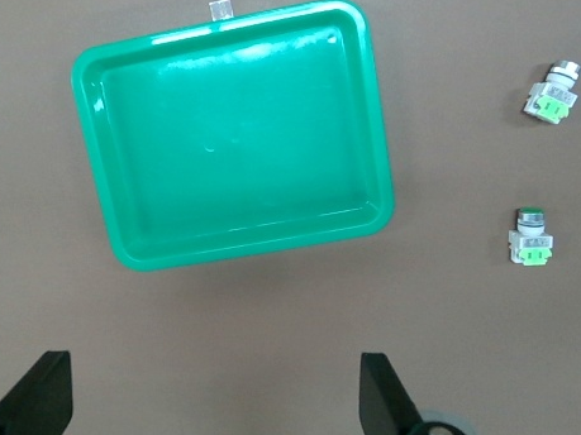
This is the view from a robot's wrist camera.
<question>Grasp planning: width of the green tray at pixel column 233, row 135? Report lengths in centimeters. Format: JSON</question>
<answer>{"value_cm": 33.0}</answer>
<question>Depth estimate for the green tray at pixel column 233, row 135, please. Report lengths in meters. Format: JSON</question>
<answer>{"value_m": 0.572}</answer>
